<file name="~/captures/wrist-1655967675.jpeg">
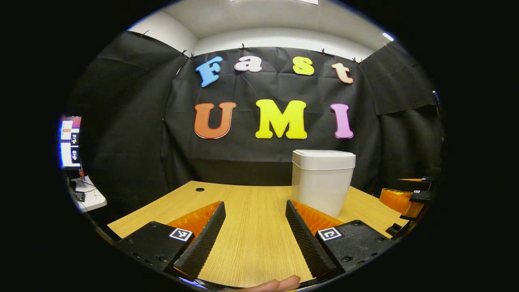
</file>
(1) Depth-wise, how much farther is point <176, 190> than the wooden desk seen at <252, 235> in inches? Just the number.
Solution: 11
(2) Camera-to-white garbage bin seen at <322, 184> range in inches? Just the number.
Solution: 13
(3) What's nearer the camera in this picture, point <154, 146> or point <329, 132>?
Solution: point <154, 146>
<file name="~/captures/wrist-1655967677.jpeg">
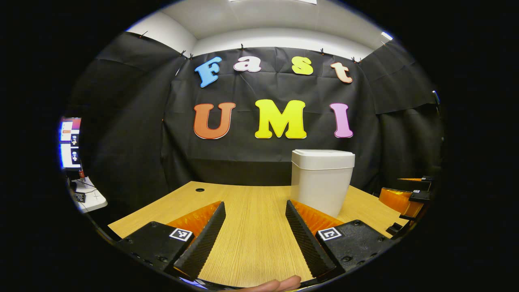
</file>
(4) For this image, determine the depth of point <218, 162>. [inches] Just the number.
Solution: 31
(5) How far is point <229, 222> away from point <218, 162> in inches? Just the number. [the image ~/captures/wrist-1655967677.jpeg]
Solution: 19
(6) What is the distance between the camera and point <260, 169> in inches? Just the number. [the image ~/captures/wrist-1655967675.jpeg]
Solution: 31
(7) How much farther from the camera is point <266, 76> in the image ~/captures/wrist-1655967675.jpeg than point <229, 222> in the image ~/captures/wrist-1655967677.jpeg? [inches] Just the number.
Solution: 19
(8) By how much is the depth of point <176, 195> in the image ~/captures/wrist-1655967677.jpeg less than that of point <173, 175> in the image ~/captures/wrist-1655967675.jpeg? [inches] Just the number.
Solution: 10
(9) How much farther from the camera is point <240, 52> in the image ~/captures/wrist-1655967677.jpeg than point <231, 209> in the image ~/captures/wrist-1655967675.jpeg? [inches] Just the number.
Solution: 15
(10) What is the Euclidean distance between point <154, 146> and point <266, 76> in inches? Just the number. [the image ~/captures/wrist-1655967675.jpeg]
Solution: 41
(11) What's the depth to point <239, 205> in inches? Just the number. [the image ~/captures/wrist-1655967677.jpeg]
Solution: 20
